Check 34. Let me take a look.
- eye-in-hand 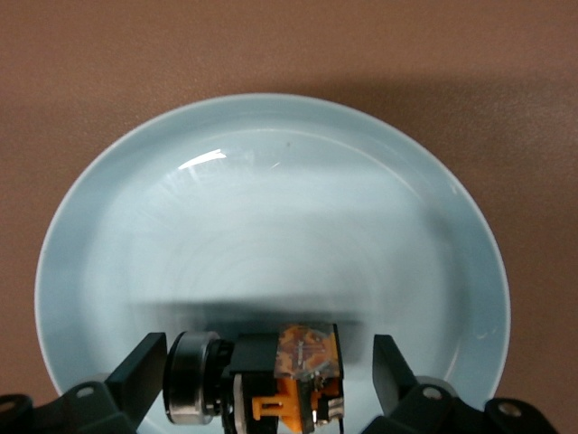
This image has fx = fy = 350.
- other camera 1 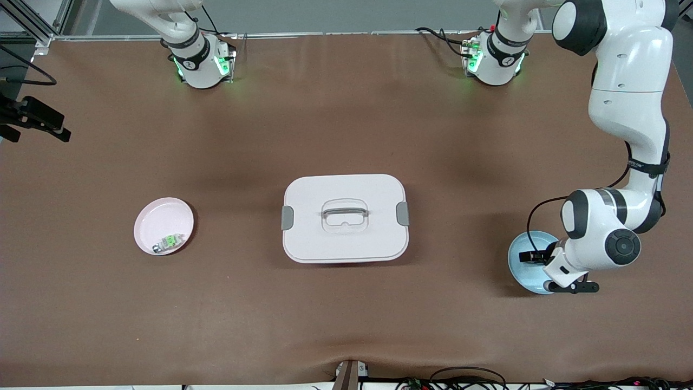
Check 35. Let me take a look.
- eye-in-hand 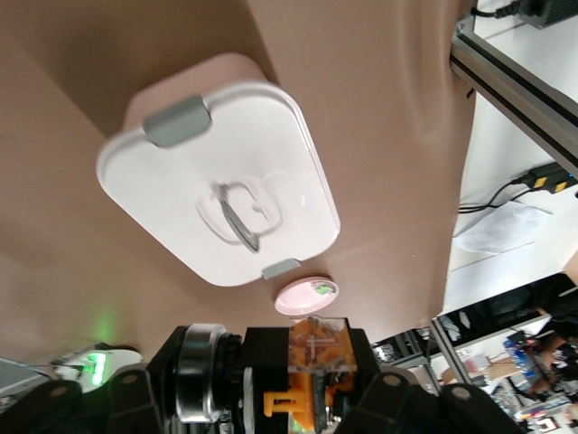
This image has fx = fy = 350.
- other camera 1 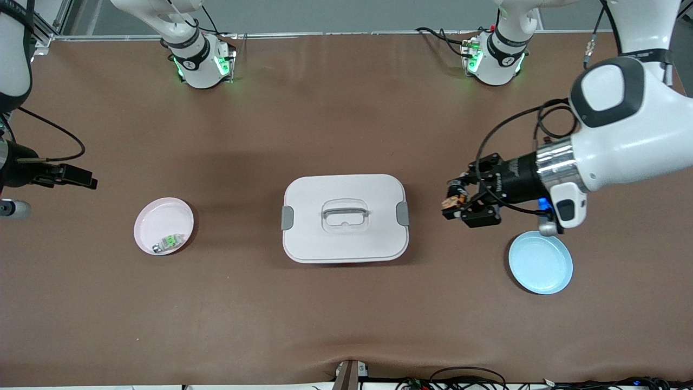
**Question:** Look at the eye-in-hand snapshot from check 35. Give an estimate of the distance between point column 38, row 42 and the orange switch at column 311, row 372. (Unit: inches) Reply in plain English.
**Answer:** It's about 19.0 in.

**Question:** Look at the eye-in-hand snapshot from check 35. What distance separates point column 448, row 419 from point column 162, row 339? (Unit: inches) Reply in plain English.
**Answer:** About 40.6 in, straight-line.

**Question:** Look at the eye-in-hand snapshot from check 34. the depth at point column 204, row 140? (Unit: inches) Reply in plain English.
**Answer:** Around 5.2 in.

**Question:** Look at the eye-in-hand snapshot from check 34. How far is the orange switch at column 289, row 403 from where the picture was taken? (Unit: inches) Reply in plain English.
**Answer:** Roughly 4.6 in.

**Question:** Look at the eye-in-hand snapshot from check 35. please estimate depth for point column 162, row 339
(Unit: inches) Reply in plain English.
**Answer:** Its depth is about 39.4 in.

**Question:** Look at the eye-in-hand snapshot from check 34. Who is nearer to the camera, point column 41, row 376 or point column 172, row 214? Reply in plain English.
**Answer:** Point column 172, row 214 is nearer the lens.

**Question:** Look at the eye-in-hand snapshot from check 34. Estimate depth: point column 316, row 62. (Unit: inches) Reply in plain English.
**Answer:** Approximately 5.2 in.

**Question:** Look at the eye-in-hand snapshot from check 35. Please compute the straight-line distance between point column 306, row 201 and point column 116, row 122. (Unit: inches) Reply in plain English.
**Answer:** Roughly 11.4 in.

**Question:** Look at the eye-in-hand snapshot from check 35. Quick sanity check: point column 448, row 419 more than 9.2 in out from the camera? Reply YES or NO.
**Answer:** NO

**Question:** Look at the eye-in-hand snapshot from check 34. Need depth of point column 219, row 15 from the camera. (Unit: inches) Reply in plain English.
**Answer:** Around 5.1 in.

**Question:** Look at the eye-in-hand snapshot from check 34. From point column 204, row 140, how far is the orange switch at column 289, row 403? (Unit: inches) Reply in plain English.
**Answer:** 3.8 in

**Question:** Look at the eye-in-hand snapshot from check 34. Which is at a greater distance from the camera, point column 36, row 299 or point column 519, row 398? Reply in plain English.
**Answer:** The more distant is point column 519, row 398.

